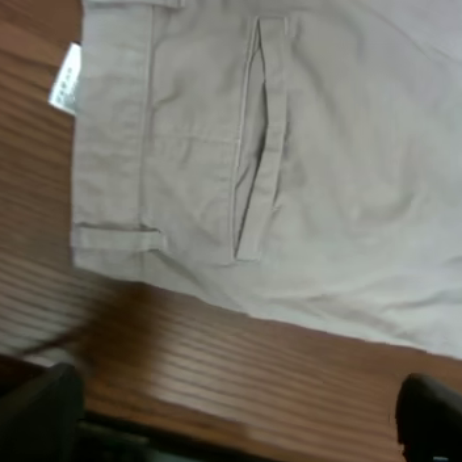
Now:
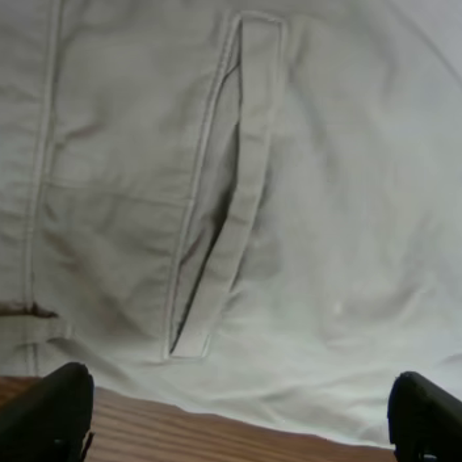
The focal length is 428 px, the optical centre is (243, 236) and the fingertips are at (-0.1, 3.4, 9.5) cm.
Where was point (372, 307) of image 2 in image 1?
[383, 213]
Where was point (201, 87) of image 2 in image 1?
[238, 63]
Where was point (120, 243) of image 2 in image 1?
[194, 172]
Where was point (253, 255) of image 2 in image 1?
[286, 174]
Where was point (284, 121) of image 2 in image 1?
[293, 78]
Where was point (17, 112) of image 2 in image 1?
[129, 91]
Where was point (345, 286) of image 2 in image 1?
[359, 195]
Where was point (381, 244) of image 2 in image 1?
[380, 162]
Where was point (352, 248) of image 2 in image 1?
[358, 165]
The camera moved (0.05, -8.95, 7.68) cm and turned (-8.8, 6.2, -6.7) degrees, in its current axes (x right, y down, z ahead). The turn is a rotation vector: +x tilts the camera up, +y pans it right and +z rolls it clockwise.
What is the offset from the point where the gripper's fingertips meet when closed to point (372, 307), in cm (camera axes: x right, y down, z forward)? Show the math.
Match in image 1: (383, 213)
Lens distortion: small
Without the rotation = (383, 213) rotated by (8.8, -6.2, 6.7) degrees = (341, 162)
Shift in y = 162 - 307 = -145 px
Pixels from centre = 162 - 236 = -74 px
Depth = (focal length * move down - pixels from centre * move ahead) / shift = (428 * (-8.95) - (-74) * 7.68) / (-145) = (-3830.6 - (-568.32)) / (-145) = -3262.28 / (-145) = 22.5 cm
Right of the camera = (x - centre x) * depth / focal length = (372 - 243) * 22.5 / 428 = 6.8 cm
Down from the camera = (y - centre y) * depth / focal length = (307 - 236) * 22.5 / 428 = 3.7 cm
From the fingertips = (right, down, depth) - fingertips = (6.8, 3.7, 22.5) - (-0.1, 3.4, 9.5) = (6.9, 0.3, 13.0) cm
Between the fingers? no
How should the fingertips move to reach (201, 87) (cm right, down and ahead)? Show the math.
Match in image 1: (238, 63)
Lens distortion: small
Without the rotation = (238, 63) rotated by (8.8, -6.2, 6.7) degrees = (215, -22)
Shift in y = -22 - 87 = -109 px
Pixels from centre = -22 - 236 = -258 px
Depth = (focal length * move down - pixels from centre * move ahead) / shift = (428 * (-8.95) - (-258) * 7.68) / (-109) = (-3830.6 - (-1981.44)) / (-109) = -1849.16 / (-109) = 17.0 cm
Right of the camera = (x - centre x) * depth / focal length = (201 - 243) * 17.0 / 428 = -1.7 cm
Down from the camera = (y - centre y) * depth / focal length = (87 - 236) * 17.0 / 428 = -5.9 cm
From the fingertips = (right, down, depth) - fingertips = (-1.7, -5.9, 17.0) - (-0.1, 3.4, 9.5) = (-1.6, -9.3, 7.5) cm
Between the fingers? no
